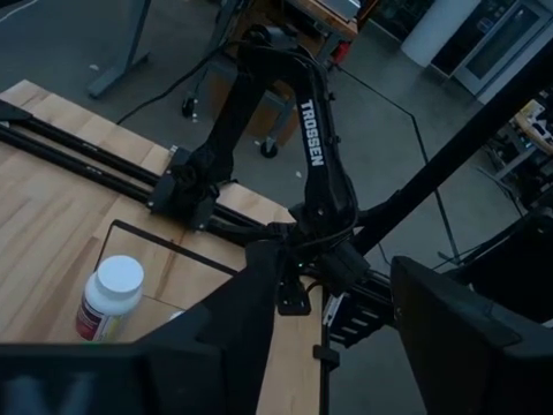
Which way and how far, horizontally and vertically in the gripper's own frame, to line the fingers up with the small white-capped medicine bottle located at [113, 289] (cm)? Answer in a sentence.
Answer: Aligning the claw with the small white-capped medicine bottle located at [113, 289] in the gripper's frame takes 23.1 centimeters to the left and 17.6 centimeters down.
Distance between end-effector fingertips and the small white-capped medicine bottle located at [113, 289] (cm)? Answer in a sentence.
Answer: Right now, the small white-capped medicine bottle located at [113, 289] is 39.9 centimeters from the gripper tips.
